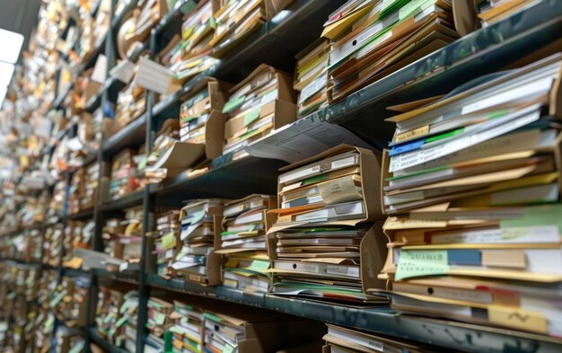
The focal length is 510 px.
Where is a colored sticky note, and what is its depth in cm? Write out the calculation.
Position in the image: (422, 263)
Opposite edges: (396, 269), (448, 260)
Span in the image = sqrt((448 - 396)**2 + (269 - 260)**2) = 53 px
True span ~ 9.0 cm
Depth = focal length * true span / span in the image = 510 * 9.0 / 53 = 86.6 cm
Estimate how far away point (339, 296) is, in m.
1.07
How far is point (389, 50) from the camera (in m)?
1.02
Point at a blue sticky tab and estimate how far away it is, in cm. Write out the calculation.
Position in the image: (407, 147)
Opposite edges: (389, 153), (425, 141)
Span in the image = sqrt((425 - 389)**2 + (153 - 141)**2) = 38 px
True span ~ 6.8 cm
Depth = focal length * true span / span in the image = 510 * 6.8 / 38 = 91.3 cm
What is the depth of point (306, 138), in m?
1.22
